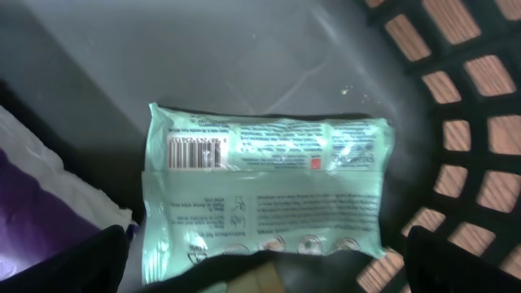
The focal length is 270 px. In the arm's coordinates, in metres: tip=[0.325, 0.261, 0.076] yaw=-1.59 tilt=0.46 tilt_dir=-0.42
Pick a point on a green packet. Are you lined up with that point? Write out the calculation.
Green packet: pixel (294, 210)
Spot straight below the gripper: (242, 206)
Gap right in the picture: about 0.029 m
Gap up in the picture: about -0.003 m
Picture right, in the arm's axes = (cos(yaw), sin(yaw)) = (cos(-1.59), sin(-1.59)) = (-0.019, -1.000)
Picture up, in the arm's axes = (-sin(yaw), cos(yaw)) = (1.000, -0.019)
Move = gap right * picture right + gap up * picture up = 0.029 * (-0.019, -1.000) + (-0.003) * (1.000, -0.019) = (-0.004, -0.029) m
Goal = tip + move = (0.325, 0.261) + (-0.004, -0.029) = (0.321, 0.232) m
Distance to move = sqrt((-0.004)^2 + (-0.029)^2) = 0.029 m
Lined up (within 0.02 m)? 0.029 >= 0.02, so no
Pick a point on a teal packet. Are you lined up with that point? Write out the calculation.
Teal packet: pixel (282, 194)
Spot straight below the gripper: (242, 206)
Gap right in the picture: about 0.023 m
Gap up in the picture: about 0.005 m
Picture right, in the arm's axes = (cos(yaw), sin(yaw)) = (cos(-1.59), sin(-1.59)) = (-0.019, -1.000)
Picture up, in the arm's axes = (-sin(yaw), cos(yaw)) = (1.000, -0.019)
Move = gap right * picture right + gap up * picture up = 0.023 * (-0.019, -1.000) + 0.005 * (1.000, -0.019) = (0.005, -0.023) m
Goal = tip + move = (0.325, 0.261) + (0.005, -0.023) = (0.330, 0.238) m
Distance to move = sqrt(0.005^2 + (-0.023)^2) = 0.024 m
Lined up (within 0.02 m)? 0.024 >= 0.02, so no
